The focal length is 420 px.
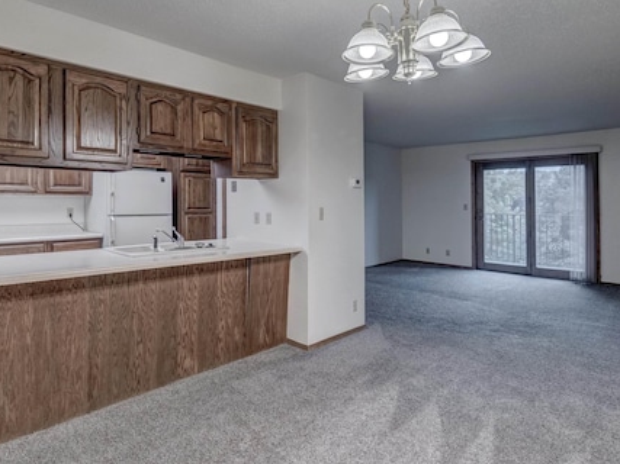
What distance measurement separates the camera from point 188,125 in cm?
300

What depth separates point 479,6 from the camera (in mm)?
2309

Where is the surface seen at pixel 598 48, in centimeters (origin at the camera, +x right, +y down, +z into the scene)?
(202, -130, 301)

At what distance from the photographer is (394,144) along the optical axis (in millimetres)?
7772

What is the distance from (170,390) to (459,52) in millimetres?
2632

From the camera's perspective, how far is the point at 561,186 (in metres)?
6.70

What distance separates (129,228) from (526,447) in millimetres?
4321

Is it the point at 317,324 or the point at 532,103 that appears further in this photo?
the point at 532,103

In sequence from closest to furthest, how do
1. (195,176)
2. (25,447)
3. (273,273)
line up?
(25,447) < (273,273) < (195,176)

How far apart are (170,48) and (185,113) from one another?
0.47 meters

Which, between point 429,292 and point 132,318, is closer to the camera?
point 132,318

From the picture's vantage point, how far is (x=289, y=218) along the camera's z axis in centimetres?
370

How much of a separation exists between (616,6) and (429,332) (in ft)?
9.52

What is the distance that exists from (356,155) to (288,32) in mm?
1651

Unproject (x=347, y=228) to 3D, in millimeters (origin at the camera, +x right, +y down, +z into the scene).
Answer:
(345, -46, 3999)

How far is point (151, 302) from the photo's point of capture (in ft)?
9.21

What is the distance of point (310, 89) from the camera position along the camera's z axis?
138 inches

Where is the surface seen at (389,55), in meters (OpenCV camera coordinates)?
(0.34, -0.76, 1.78)

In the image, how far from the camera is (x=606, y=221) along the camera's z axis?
6.42 metres

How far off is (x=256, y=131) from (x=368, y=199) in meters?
4.27

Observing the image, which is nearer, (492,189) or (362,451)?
(362,451)

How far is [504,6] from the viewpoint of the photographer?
2317 mm

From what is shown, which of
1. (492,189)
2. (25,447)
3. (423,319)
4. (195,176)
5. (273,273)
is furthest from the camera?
(492,189)
